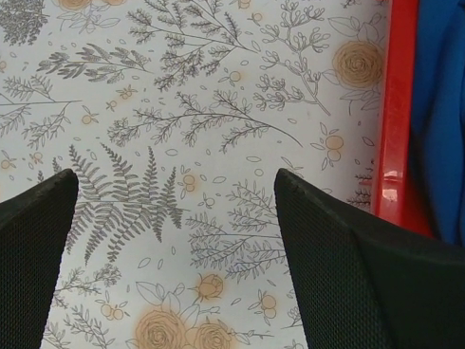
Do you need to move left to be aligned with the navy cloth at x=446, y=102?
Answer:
no
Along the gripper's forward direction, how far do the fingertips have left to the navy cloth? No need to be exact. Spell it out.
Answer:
seven centimetres
